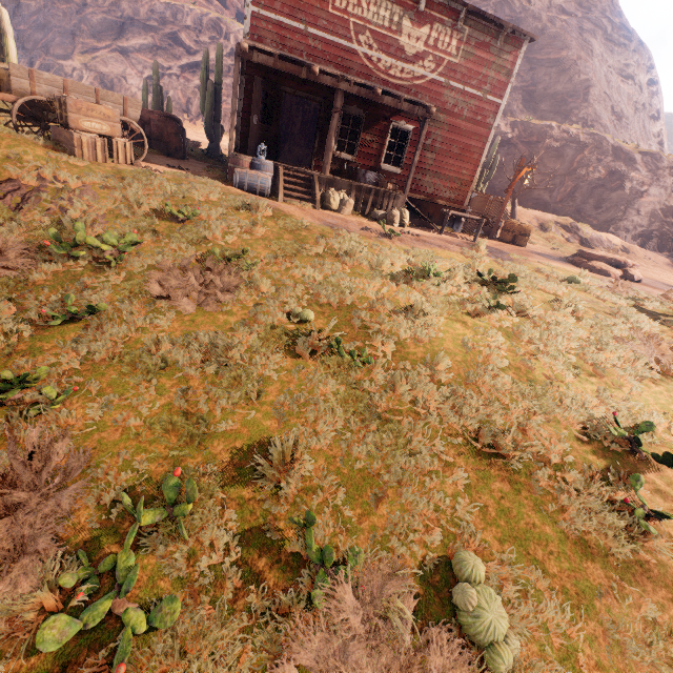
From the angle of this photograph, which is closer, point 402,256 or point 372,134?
point 402,256

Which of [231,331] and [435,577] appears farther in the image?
[231,331]

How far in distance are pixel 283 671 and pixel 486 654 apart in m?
1.43

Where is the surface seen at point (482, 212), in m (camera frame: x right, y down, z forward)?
(6.78, -5.75, 15.67)

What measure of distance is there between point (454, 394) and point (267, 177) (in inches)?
325

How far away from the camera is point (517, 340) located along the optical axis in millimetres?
5957

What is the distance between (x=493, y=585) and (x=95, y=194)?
882cm

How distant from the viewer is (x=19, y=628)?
2.23 metres

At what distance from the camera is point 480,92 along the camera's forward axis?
13.1 metres

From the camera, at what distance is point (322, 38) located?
1120cm

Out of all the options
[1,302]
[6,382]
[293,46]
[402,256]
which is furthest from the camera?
[293,46]

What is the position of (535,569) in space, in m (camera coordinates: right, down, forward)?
(1.84, 2.15, 3.11)

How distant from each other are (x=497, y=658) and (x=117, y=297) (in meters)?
5.75

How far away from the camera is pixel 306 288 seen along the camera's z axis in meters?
6.11

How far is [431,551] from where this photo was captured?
304 centimetres

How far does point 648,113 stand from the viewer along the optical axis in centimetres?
3994

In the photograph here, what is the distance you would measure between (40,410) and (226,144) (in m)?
32.1

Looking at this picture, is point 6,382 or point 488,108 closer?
point 6,382

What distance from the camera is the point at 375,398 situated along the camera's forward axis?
4.30 metres

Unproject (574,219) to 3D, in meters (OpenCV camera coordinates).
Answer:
(17.55, -8.64, 24.80)

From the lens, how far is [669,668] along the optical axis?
2.69 metres

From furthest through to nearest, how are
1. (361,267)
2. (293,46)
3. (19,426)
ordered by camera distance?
(293,46)
(361,267)
(19,426)

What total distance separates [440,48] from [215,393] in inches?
578
